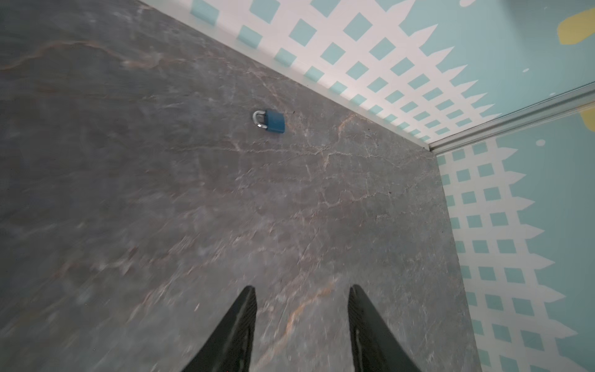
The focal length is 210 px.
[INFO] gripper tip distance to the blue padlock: 21.0 cm
